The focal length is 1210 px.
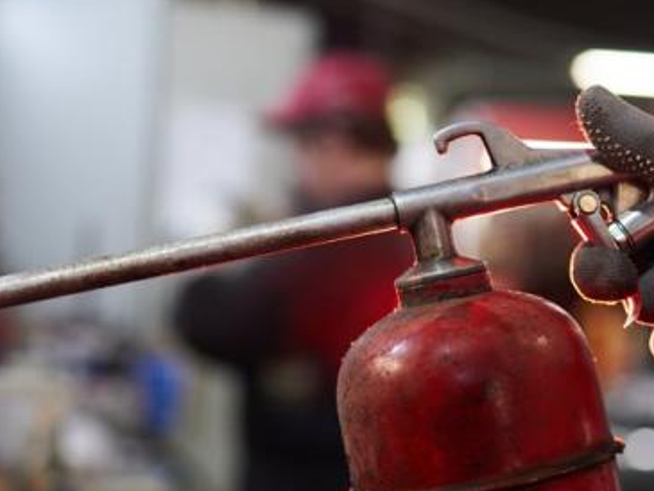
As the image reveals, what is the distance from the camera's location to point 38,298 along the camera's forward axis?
0.95m

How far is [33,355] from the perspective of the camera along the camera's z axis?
411 cm

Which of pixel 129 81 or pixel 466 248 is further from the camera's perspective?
pixel 129 81

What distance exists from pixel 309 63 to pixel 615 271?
4982 mm

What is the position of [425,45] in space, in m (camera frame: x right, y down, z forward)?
(0.91, -1.85, 11.65)

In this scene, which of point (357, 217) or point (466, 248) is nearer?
point (357, 217)

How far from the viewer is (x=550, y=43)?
10.2m

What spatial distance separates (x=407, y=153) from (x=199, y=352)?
17.4ft

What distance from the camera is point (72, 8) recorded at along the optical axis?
479 cm

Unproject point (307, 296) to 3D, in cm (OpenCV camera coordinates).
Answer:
(-5, 13, 301)

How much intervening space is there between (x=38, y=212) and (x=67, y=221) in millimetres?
126

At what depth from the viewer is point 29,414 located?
212cm

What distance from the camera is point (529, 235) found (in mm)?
1812

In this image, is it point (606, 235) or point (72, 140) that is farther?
point (72, 140)

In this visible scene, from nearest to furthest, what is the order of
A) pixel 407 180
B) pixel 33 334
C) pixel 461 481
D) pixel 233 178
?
1. pixel 461 481
2. pixel 33 334
3. pixel 233 178
4. pixel 407 180

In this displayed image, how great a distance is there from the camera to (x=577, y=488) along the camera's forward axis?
36.7 inches

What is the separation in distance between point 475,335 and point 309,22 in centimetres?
522

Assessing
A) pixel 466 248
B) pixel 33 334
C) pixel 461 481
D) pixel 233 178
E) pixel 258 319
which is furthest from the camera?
pixel 233 178

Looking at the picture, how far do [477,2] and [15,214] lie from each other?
263 inches

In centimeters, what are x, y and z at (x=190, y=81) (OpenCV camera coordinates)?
(-60, -71, 536)

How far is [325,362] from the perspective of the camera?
3048mm

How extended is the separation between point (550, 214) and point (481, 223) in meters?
0.13

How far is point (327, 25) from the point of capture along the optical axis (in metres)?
10.7
